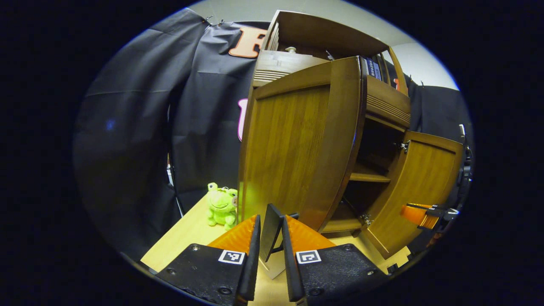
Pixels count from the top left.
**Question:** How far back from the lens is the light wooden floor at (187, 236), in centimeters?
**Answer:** 37.9 centimeters.

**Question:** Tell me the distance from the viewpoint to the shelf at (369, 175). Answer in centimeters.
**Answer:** 39.4 centimeters.

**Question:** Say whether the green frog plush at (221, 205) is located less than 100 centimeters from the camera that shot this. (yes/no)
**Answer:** Yes.

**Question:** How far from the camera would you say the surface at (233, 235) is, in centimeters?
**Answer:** 8.9 centimeters.

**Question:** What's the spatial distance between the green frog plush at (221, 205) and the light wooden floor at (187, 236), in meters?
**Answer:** 0.234 meters.

